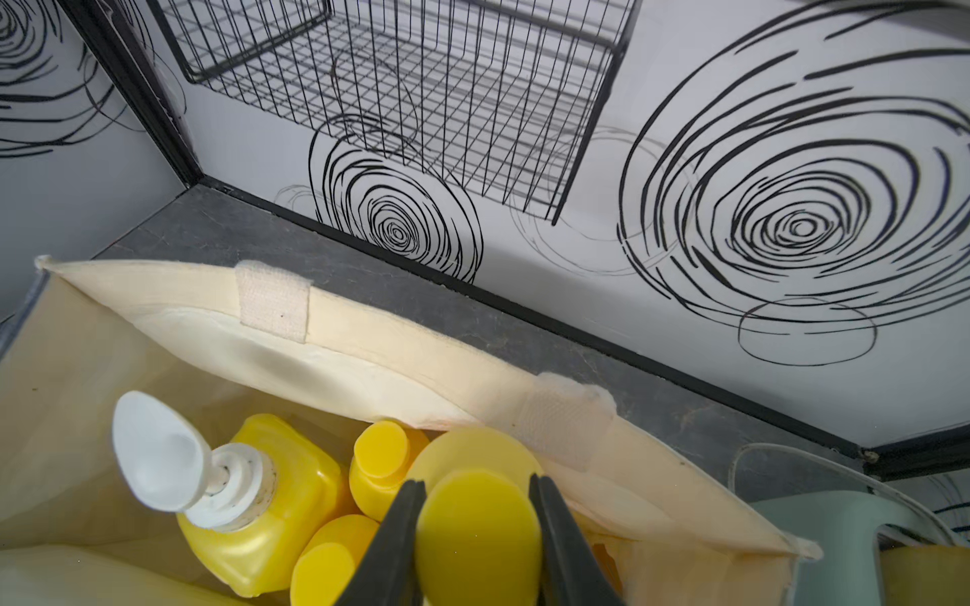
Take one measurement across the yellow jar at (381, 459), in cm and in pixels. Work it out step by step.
Real span ~ 5.4 cm
Opposite edges: (355, 503), (402, 426)
Span in pixels = sqrt((402 - 355)**2 + (503 - 426)**2) = 90 px
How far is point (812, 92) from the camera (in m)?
0.26
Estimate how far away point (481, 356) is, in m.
0.16
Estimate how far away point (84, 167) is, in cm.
51.5
